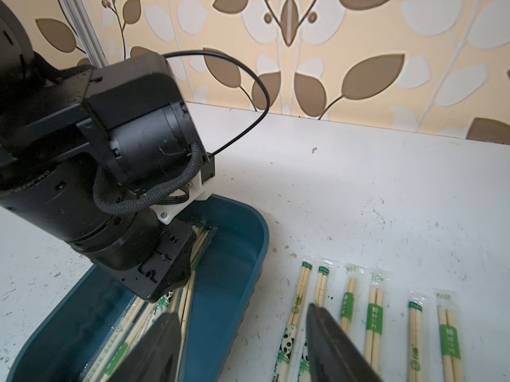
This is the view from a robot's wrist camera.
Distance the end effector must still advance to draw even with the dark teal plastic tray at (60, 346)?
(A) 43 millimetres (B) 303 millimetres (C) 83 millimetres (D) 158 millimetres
C
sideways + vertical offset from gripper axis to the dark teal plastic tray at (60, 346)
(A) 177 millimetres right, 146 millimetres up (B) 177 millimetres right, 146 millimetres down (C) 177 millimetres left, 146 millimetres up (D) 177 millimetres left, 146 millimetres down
D
